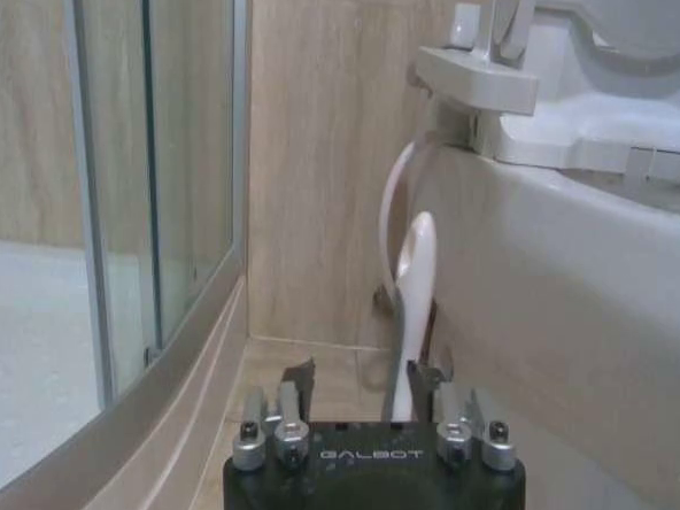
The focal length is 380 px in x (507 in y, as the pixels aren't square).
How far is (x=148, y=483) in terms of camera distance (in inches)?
18.16

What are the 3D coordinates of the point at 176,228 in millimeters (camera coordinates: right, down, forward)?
(-243, -30, 553)

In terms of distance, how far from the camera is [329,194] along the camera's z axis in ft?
2.82

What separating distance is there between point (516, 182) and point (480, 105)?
10.8cm

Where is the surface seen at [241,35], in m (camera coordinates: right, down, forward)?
(-0.193, -0.322, 0.731)

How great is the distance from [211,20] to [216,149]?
0.18 metres

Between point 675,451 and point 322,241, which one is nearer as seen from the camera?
point 675,451

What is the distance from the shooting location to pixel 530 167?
0.45 meters

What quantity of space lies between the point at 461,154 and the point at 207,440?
20.29 inches

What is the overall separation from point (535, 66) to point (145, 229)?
1.730 feet

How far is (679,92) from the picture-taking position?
502 millimetres

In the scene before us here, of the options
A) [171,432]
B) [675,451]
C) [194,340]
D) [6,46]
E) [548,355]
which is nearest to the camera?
[675,451]

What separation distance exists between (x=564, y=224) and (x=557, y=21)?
247 mm

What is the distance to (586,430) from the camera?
35.2 centimetres

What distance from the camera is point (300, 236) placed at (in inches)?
34.63

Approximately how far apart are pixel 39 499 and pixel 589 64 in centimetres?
71.1

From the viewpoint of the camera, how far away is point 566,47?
1.578 ft

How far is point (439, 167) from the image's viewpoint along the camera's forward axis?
58.7 centimetres

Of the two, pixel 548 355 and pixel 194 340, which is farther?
pixel 194 340

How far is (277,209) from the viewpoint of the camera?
856 millimetres

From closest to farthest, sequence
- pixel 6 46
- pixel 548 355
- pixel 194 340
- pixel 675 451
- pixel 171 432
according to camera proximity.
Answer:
pixel 675 451
pixel 548 355
pixel 171 432
pixel 194 340
pixel 6 46

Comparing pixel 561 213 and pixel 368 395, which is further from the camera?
pixel 368 395

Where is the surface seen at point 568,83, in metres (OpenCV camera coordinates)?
(0.307, -0.174, 0.494)
